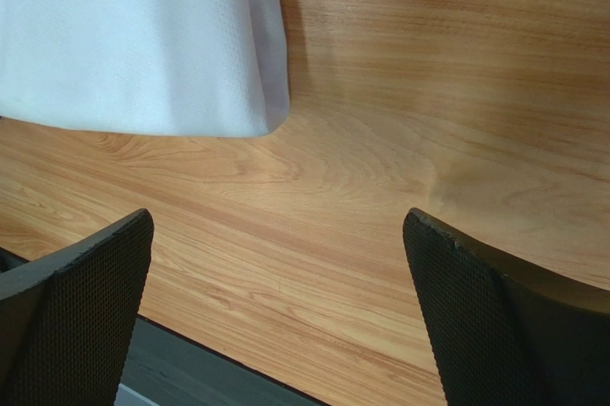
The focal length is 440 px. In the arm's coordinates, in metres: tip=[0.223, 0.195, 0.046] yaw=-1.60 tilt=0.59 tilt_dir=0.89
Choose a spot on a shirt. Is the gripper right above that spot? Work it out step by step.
Shirt: pixel (89, 23)
Where the gripper would land: (321, 167)
Offset right in the picture ≈ -0.081 m
Offset up in the picture ≈ 0.055 m
Picture right, in the arm's axes = (cos(yaw), sin(yaw)) = (cos(-1.60), sin(-1.60)) = (-0.029, -1.000)
Picture up, in the arm's axes = (-sin(yaw), cos(yaw)) = (1.000, -0.029)
Move = offset right * picture right + offset up * picture up = -0.081 * (-0.029, -1.000) + 0.055 * (1.000, -0.029) = (0.057, 0.079) m
Goal = tip + move = (0.223, 0.195) + (0.057, 0.079) = (0.280, 0.274) m
Length of the move = sqrt(0.057^2 + 0.079^2) = 0.097 m
Lined up (within 0.02 m)? 0.097 >= 0.02, so no
